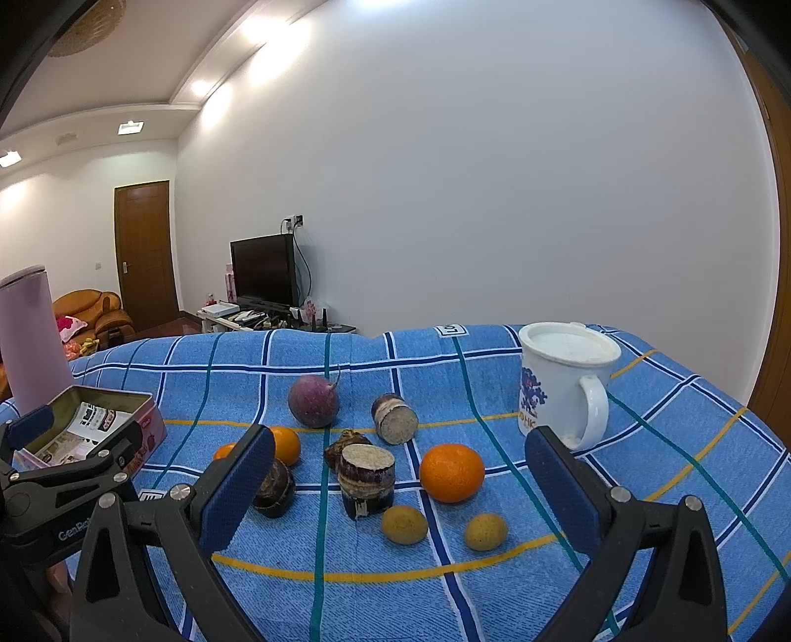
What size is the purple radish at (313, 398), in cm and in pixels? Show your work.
Actual span ~ 5.1 cm
Edge pixels: (313, 375), (313, 428)
Span in the image = 428 - 375 = 53 px
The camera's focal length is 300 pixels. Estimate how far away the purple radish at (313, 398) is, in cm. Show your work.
Depth = focal length * actual span / span in the image = 300 * 5.1 / 53 = 28.9 cm
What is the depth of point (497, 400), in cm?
32.3
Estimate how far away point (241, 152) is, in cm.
190.3
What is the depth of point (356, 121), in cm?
128.1
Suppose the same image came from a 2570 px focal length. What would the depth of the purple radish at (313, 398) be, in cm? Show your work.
Depth = focal length * actual span / span in the image = 2570 * 5.1 / 53 = 247.3 cm
